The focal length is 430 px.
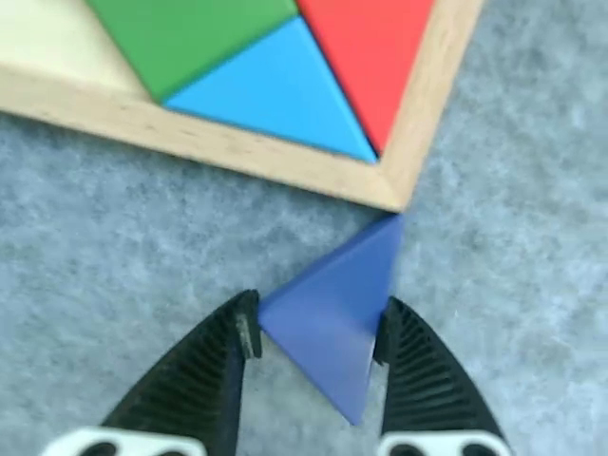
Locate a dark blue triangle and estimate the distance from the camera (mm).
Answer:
(332, 305), 107 mm

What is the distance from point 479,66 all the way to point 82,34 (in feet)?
0.282

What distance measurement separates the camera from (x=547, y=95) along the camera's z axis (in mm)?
97

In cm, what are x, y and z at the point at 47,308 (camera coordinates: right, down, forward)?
(-7.6, 2.3, 12.2)

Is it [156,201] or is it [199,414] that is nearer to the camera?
[199,414]

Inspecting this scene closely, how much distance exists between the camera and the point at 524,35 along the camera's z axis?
9.2 cm

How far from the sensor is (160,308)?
12.1 centimetres

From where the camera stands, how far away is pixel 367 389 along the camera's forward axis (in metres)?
0.118

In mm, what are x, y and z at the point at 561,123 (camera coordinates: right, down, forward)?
(57, -24, 99)

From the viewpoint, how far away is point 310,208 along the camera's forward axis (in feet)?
0.356

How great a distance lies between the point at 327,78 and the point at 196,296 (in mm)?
69

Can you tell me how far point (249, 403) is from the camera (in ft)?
0.439

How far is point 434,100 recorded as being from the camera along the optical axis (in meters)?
0.090

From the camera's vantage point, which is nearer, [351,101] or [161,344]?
[351,101]

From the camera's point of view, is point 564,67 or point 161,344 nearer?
point 564,67

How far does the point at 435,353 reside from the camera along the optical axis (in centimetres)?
9.7

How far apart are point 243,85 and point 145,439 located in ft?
0.226
